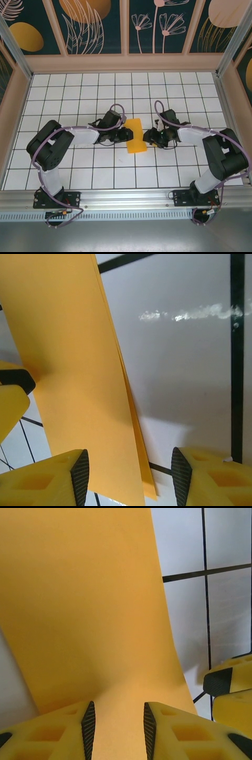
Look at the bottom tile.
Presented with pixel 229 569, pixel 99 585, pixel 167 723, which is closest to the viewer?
pixel 167 723

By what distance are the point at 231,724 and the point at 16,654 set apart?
0.387 ft

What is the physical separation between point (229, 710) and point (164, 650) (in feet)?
0.17

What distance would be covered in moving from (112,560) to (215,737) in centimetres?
8.6

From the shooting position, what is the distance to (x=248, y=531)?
0.21m

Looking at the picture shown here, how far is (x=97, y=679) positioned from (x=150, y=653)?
4.0 centimetres

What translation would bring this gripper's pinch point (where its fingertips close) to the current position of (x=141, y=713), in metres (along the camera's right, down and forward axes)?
(0.012, 0.014, 0.035)

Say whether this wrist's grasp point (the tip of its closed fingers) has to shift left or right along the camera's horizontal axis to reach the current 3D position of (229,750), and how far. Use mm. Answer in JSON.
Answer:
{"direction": "right", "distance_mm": 30}

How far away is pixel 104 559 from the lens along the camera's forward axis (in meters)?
0.10

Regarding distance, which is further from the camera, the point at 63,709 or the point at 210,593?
the point at 210,593

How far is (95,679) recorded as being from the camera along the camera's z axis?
103mm

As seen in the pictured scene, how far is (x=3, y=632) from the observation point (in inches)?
2.91

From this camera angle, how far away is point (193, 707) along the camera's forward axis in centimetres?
16.9

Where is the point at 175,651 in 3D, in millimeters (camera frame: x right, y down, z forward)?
(34, 12, 147)

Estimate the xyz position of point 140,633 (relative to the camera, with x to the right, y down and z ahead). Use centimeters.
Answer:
(0.8, 0.0, 12.2)

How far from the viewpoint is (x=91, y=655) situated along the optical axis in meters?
0.10

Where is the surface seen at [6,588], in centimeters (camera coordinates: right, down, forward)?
(-4.4, -1.7, 7.3)

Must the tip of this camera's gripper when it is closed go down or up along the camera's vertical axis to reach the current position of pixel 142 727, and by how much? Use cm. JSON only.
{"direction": "down", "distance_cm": 2.4}

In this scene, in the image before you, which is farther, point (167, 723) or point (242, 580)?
point (242, 580)

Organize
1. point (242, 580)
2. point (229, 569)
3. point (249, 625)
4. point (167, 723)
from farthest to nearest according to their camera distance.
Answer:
point (249, 625) → point (242, 580) → point (229, 569) → point (167, 723)

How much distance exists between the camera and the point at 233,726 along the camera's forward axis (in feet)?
0.39

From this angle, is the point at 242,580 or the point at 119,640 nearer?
the point at 119,640

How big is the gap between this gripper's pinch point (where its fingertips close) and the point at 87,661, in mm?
27

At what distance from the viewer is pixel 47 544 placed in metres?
0.08

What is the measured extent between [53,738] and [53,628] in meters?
0.04

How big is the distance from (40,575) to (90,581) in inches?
0.92

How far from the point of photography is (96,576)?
99 millimetres
